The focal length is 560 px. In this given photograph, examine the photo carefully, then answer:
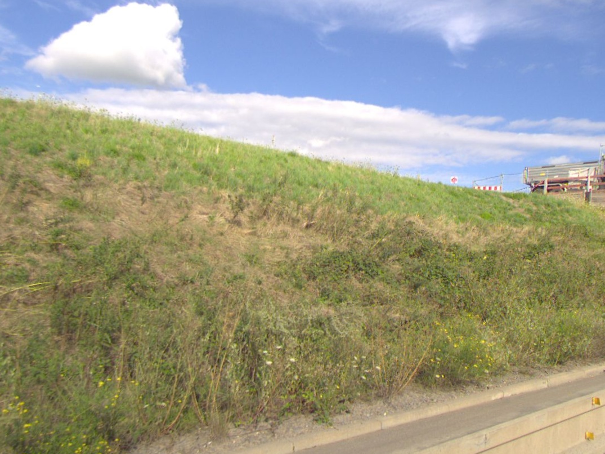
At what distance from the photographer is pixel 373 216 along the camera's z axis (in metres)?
19.4

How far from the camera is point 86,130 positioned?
1636 cm

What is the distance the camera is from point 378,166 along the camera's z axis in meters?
26.6

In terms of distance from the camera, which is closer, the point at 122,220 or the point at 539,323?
the point at 539,323

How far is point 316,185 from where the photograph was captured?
20.3 meters

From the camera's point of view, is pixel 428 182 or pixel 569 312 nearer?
pixel 569 312

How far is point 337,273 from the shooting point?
40.0 feet

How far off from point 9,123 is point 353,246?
928 cm

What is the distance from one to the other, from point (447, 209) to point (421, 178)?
4514 mm

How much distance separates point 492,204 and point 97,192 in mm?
21191

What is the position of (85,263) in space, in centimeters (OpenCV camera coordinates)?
(-356, 58, 930)

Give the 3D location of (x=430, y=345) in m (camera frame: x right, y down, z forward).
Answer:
(1.59, 1.41, 6.84)

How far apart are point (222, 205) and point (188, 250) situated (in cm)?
287

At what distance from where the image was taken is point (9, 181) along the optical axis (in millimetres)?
10235

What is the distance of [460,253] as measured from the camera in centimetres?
1538

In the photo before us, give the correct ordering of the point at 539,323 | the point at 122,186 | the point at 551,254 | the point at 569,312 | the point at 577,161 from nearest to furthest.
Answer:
1. the point at 539,323
2. the point at 569,312
3. the point at 122,186
4. the point at 551,254
5. the point at 577,161

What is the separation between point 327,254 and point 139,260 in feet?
13.9

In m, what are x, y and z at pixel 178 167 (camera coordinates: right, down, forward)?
(-3.53, -1.62, 16.23)

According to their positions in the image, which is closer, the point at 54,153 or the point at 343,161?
the point at 54,153

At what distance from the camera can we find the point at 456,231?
21.3 meters

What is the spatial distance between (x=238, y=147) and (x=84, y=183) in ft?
27.2

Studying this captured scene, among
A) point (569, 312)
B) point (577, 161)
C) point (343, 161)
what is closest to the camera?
point (569, 312)

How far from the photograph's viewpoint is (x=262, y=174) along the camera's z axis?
719 inches
